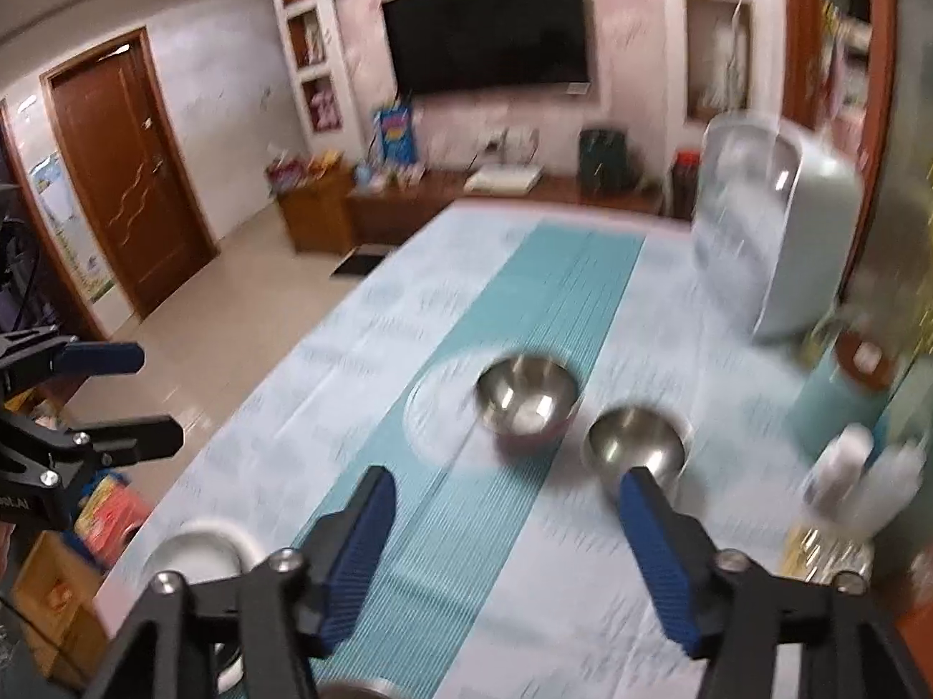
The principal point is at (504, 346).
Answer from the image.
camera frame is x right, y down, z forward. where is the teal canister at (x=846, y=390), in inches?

[13.9, 1.3, 14.0]

